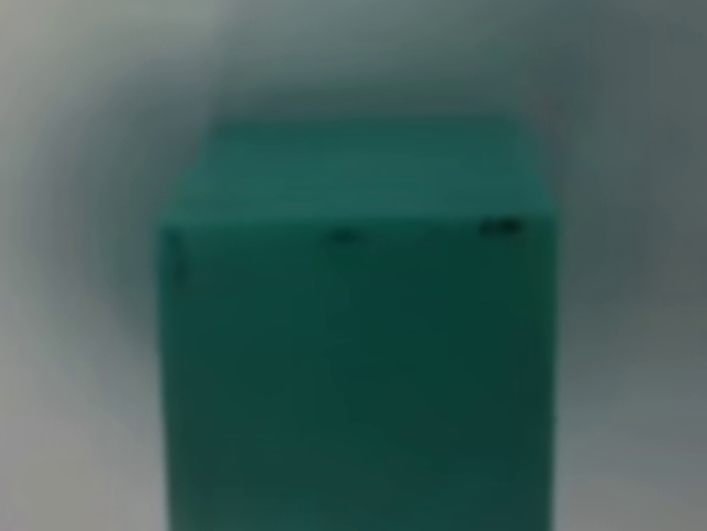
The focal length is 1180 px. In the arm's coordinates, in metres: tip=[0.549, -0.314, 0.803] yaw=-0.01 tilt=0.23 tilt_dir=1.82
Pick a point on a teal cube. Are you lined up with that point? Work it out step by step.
Teal cube: pixel (360, 341)
Spot straight below the gripper: (368, 432)
Error right in the picture ≈ -0.001 m
Error up in the picture ≈ 0.011 m
Picture right, in the arm's axes = (cos(yaw), sin(yaw)) = (cos(-0.01), sin(-0.01)) = (1.000, -0.010)
Picture up, in the arm's axes = (-sin(yaw), cos(yaw)) = (0.010, 1.000)
Move = error right * picture right + error up * picture up = -0.001 * (1.000, -0.010) + 0.011 * (0.010, 1.000) = (-0.001, 0.011) m
Target = tip + move = (0.549, -0.314) + (-0.001, 0.011) = (0.548, -0.303) m
Length of the move = sqrt((-0.001)^2 + 0.011^2) = 0.011 m
Lined up (within 0.02 m)? 0.011 < 0.02, so yes
